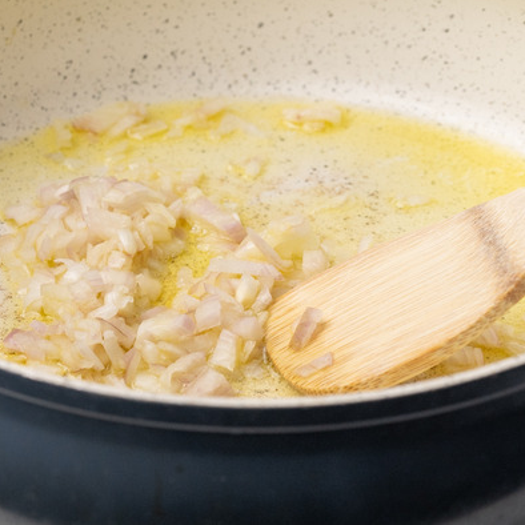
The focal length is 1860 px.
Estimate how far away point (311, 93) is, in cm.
57.0
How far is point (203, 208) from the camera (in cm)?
51.4
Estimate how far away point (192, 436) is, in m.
0.37
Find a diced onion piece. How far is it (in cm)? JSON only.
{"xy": [215, 219], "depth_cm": 51.0}
